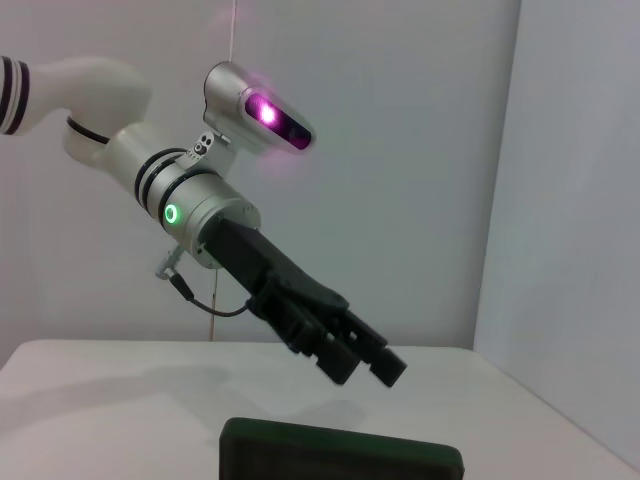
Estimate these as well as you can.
1. I want to know how far point <210, 333> is from point <114, 198>. Use centimeters.
Roughly 20.1 cm in a straight line.
2. Pick the farther one: point <368, 298> or point <574, 70>.
Point <368, 298>.
3. Guess how far point <210, 333> is from the lens. Use centimeters.
Somewhere near 75.6 cm.
4. How far apart are point <574, 70> and point <312, 266> in real space, point to point? Use centimeters.
Straight line: 37.4 cm.
5. What's the depth to point <469, 114>? Use centimeters.
77.2 cm from the camera.
